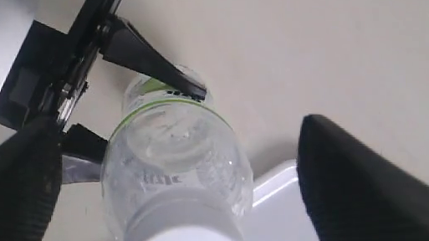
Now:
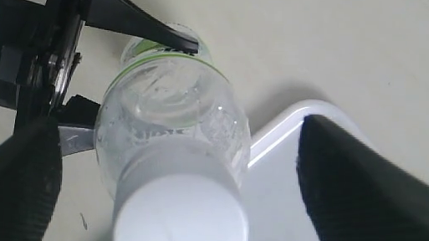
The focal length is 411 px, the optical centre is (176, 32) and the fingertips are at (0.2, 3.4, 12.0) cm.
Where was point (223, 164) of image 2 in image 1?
[229, 219]
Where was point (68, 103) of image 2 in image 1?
[69, 131]
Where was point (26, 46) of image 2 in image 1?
[44, 71]
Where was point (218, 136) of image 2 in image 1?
[215, 185]
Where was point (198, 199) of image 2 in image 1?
out of view
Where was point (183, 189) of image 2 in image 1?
out of view
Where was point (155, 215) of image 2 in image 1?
out of view
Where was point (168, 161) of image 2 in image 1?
[179, 213]
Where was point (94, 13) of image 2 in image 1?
[113, 49]
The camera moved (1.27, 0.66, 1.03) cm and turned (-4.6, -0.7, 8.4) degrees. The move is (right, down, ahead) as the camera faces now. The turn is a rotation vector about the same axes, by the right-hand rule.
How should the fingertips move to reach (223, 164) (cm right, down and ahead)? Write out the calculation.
In image 1: (229, 219)
Lens distortion: small
With the camera's turn undone = (229, 219) rotated by (4.6, 0.7, -8.4) degrees = (256, 171)
Shift in x = 256 - 223 = 33 px
Pixels from centre = 256 - 176 = 80 px
Depth = (focal length · move right - pixels from centre · move ahead) / shift = (411 · 1.27 - 80 · 1.03) / 33 = (521.97 - 82.4) / 33 = 439.57 / 33 = 13.3 cm
Right of the camera = (x - centre x) · depth / focal length = (223 - 176) · 13.3 / 411 = 1.5 cm
Down from the camera = (y - centre y) · depth / focal length = (164 - 32) · 13.3 / 411 = 4.3 cm
From the fingertips = (right, down, depth) - fingertips = (1.5, 4.3, 13.3) - (0.2, 3.4, 12.0) = (1.3, 0.9, 1.3) cm
Would closing now pinch that exact spot? maybe
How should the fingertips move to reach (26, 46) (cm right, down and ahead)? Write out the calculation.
In image 1: (44, 71)
Lens distortion: small
With the camera's turn undone = (44, 71) rotated by (4.6, 0.7, -8.4) degrees = (55, 56)
Shift in x = 55 - 26 = 29 px
Pixels from centre = 55 - 176 = -121 px
Depth = (focal length · move right - pixels from centre · move ahead) / shift = (411 · 1.27 - (-121) · 1.03) / 29 = (521.97 - (-124.63)) / 29 = 646.6 / 29 = 22.3 cm
Right of the camera = (x - centre x) · depth / focal length = (26 - 176) · 22.3 / 411 = -8.1 cm
Down from the camera = (y - centre y) · depth / focal length = (46 - 32) · 22.3 / 411 = 0.8 cm
From the fingertips = (right, down, depth) - fingertips = (-8.1, 0.8, 22.3) - (0.2, 3.4, 12.0) = (-8.3, -2.6, 10.3) cm
Would closing now pinch that exact spot? no
